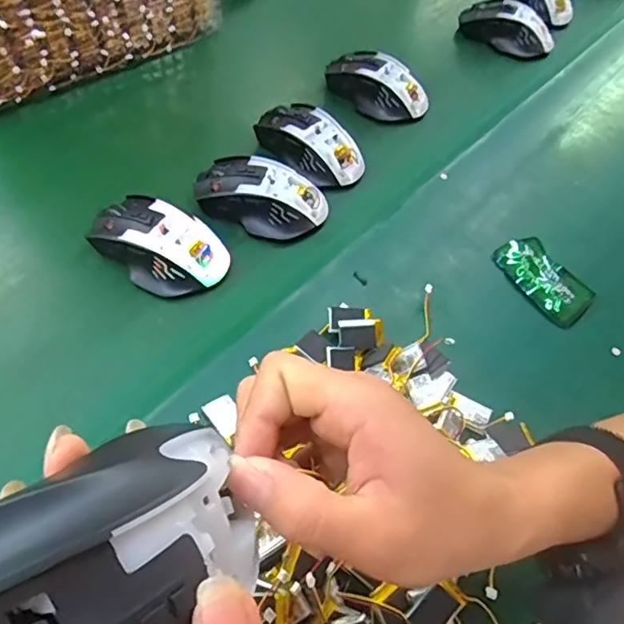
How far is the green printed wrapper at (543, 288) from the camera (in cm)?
47.1
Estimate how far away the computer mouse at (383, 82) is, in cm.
59.6
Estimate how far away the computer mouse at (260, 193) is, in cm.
48.6
